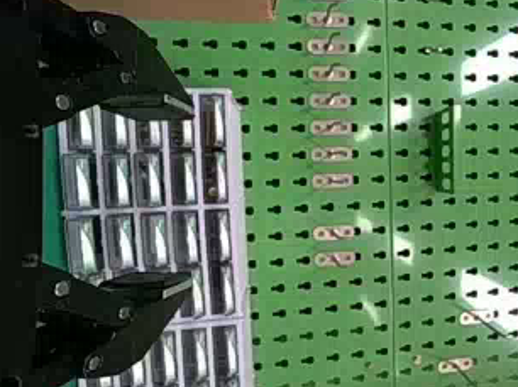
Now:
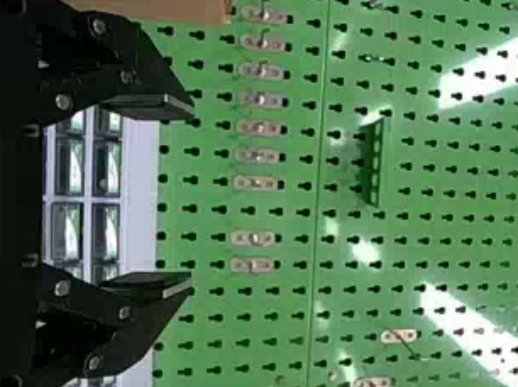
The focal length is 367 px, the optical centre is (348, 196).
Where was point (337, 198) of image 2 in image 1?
[409, 188]
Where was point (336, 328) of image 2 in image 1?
[417, 313]
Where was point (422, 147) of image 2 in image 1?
[485, 132]
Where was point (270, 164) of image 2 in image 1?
[344, 161]
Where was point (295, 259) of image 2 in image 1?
[374, 250]
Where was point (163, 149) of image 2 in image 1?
[246, 156]
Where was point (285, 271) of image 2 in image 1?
[365, 262]
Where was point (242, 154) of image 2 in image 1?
[318, 154]
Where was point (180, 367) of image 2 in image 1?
[277, 359]
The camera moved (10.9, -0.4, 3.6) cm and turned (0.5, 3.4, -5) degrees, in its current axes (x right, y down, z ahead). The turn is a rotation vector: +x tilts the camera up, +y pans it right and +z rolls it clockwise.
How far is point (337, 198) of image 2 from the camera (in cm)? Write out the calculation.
Same point in image 1: (409, 188)
Lens distortion: small
Corrected for the turn = (409, 188) rotated by (-0.5, -3.4, 5) degrees = (387, 196)
Shift in x = 387 - 337 = 50 px
Pixels from centre = 387 - 348 = 39 px
Depth = (focal length × move right - pixels from centre × move ahead) / shift = (367 × 10.9 - 39 × 3.6) / 50 = (4000.3 - 140.4) / 50 = 3859.9 / 50 = 77.2 cm
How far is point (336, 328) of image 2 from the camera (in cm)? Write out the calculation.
Same point in image 1: (417, 313)
Lens distortion: small
Corrected for the turn = (417, 313) rotated by (-0.5, -3.4, 5) degrees = (384, 320)
Shift in x = 384 - 336 = 48 px
Pixels from centre = 384 - 348 = 36 px
Depth = (focal length × move right - pixels from centre × move ahead) / shift = (367 × 10.9 - 36 × 3.6) / 48 = (4000.3 - 129.6) / 48 = 3870.7 / 48 = 80.6 cm
